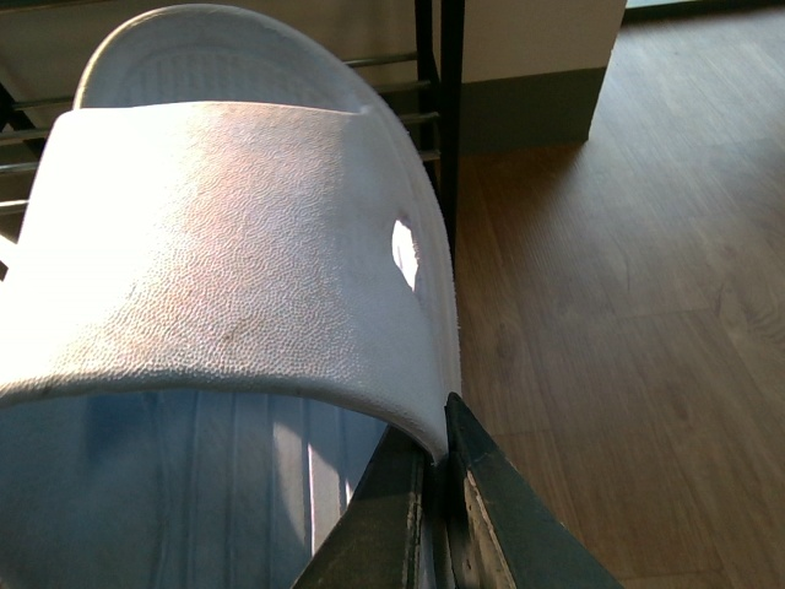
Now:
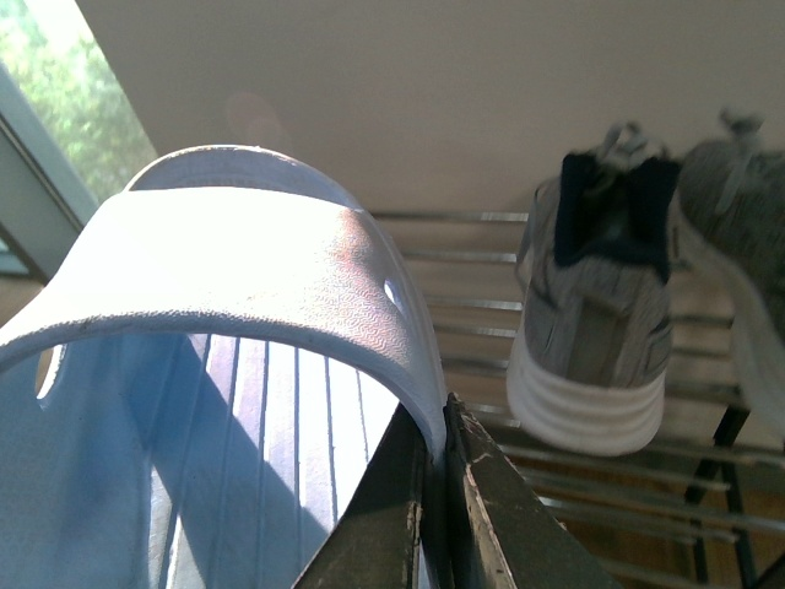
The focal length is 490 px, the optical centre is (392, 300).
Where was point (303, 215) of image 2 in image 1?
moved
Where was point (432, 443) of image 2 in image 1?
on the gripper
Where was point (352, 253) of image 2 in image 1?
moved
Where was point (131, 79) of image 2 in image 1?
out of view
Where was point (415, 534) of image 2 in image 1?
on the gripper
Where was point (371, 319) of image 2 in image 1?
moved
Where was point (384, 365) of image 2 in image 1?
moved
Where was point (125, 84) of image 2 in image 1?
out of view
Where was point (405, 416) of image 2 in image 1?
on the gripper
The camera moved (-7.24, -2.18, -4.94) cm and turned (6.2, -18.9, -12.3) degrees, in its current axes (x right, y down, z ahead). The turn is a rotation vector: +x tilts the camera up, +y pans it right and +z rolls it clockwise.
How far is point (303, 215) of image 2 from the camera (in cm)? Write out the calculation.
Match in image 1: it moved, so can't triangulate
Depth by eye ≈ 10.0 cm
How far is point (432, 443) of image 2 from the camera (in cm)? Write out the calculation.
Match in image 1: it moves with the camera, so can't triangulate
Depth by eye ≈ 8.0 cm
